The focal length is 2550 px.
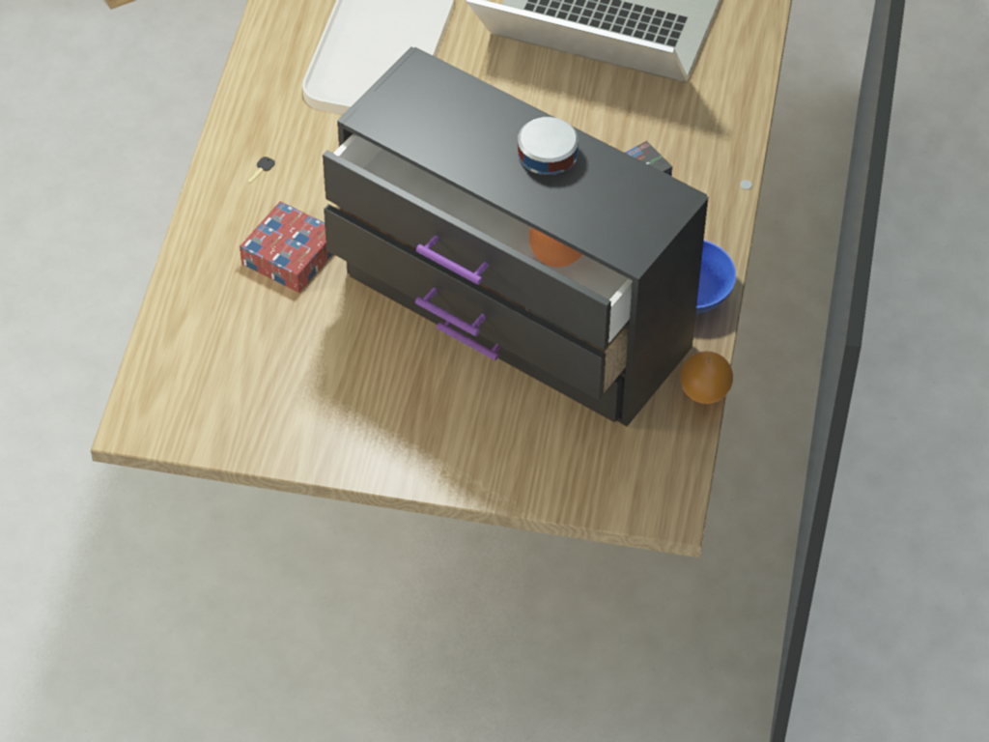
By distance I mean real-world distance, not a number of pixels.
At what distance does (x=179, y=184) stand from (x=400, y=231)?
1.349 meters

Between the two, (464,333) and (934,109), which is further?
(934,109)

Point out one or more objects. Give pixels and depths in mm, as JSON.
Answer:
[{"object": "key", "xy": [263, 166], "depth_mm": 4043}, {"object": "can", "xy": [548, 146], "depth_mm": 3571}]

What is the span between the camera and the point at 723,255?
12.744 feet

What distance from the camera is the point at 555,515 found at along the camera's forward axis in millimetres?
3646

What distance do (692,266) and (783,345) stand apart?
3.453 ft

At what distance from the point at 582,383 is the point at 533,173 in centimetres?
30.4

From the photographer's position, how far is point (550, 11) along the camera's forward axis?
4.243 meters

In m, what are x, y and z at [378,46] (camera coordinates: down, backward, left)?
(-0.533, -4.205, 0.192)

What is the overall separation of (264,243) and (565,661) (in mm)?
900

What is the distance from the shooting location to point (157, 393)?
377.4 cm

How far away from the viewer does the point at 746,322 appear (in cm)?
469.4

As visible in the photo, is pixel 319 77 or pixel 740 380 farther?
pixel 740 380

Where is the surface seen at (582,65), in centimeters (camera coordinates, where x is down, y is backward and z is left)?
(-50.1, -418.6, -14.5)

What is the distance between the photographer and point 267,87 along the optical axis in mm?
4152

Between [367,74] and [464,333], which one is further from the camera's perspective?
[367,74]

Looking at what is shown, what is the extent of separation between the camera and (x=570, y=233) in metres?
3.520

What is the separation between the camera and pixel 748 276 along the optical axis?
15.616ft
